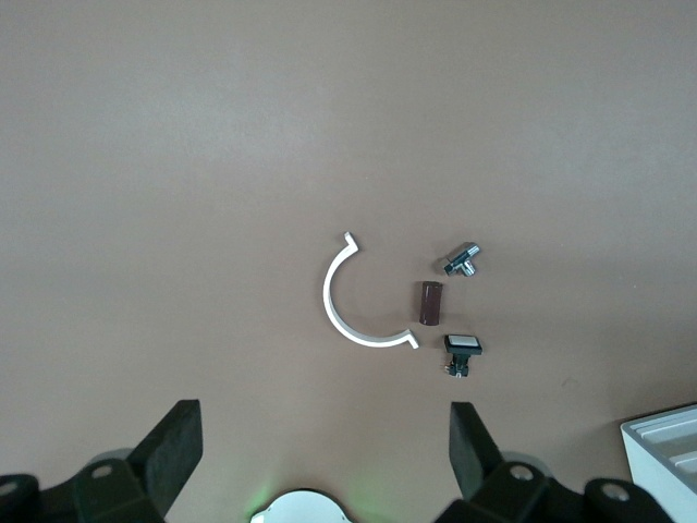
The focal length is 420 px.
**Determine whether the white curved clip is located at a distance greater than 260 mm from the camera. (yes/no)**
Yes.

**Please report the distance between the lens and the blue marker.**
No blue marker in this image.

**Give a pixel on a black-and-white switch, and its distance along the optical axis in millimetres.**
(x=462, y=350), 617 mm

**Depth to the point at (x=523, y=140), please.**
About 587 mm.

